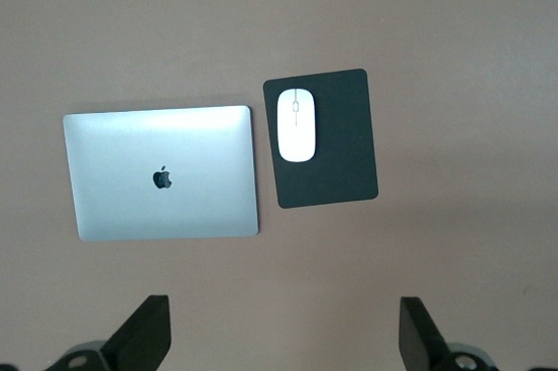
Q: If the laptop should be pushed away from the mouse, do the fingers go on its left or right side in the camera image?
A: right
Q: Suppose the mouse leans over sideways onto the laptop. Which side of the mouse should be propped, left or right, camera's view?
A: left
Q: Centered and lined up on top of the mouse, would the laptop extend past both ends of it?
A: yes
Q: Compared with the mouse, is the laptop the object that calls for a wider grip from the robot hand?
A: yes
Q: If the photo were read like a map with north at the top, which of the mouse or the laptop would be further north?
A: the mouse
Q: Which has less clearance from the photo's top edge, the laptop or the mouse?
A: the mouse
